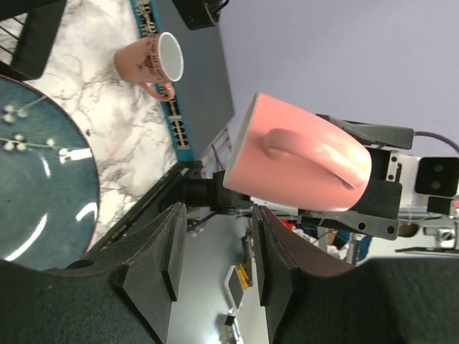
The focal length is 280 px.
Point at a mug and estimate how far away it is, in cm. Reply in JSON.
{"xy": [289, 168], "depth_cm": 19.7}
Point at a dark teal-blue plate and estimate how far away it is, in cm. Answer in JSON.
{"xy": [50, 196], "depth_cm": 28.6}
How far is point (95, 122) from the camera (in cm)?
39.3
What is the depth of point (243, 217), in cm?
101.9
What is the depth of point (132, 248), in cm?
8.6
